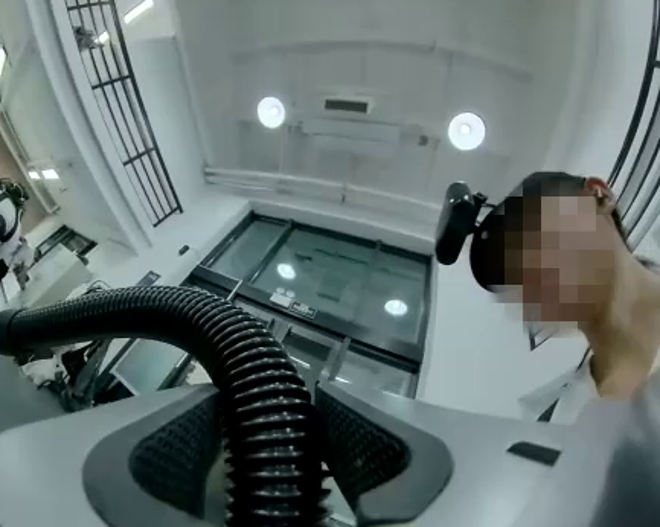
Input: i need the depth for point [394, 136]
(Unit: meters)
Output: 3.562 m
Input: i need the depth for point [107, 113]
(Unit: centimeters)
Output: 203.9 cm
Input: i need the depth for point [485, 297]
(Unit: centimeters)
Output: 299.4 cm
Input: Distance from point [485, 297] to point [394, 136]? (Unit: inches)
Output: 107.6 in
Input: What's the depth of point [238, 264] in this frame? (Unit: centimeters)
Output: 375.1 cm
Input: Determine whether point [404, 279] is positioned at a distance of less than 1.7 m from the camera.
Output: no
